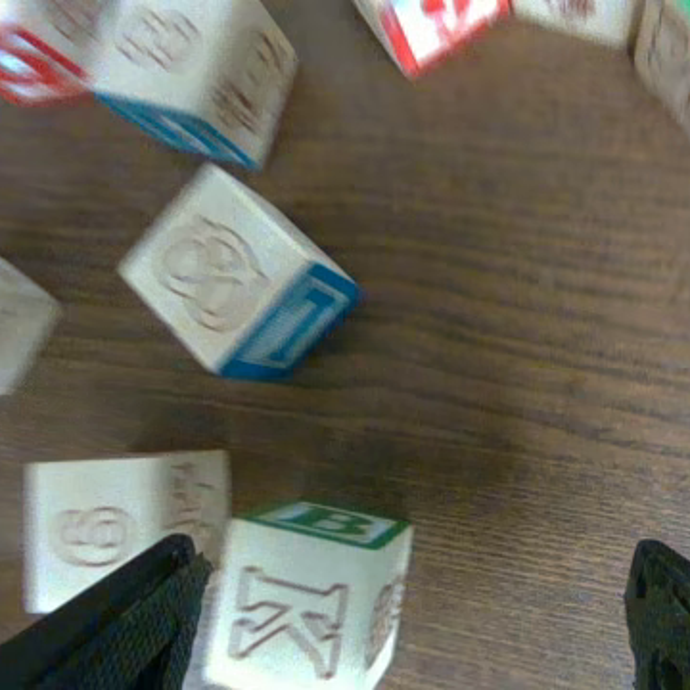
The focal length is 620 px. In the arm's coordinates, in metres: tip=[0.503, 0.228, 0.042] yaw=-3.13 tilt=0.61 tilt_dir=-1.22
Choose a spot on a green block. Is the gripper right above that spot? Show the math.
Green block: pixel (363, 529)
Spot straight below the gripper: (456, 526)
Error right in the image ≈ -0.015 m
Error up in the image ≈ 0.002 m
Image right, in the arm's axes = (cos(yaw), sin(yaw)) = (cos(-3.13), sin(-3.13)) = (-1.000, -0.012)
Image up, in the arm's axes = (-sin(yaw), cos(yaw)) = (0.012, -1.000)
Move = error right × image right + error up × image up = -0.015 × (-1.000, -0.012) + 0.002 × (0.012, -1.000) = (0.015, -0.002) m
New position = tip + move = (0.503, 0.228) + (0.015, -0.002) = (0.518, 0.226) m
Distance to move = √(0.015² + (-0.002)²) = 0.015 m
Lined up (within 0.02 m)? 0.015 < 0.02, so yes
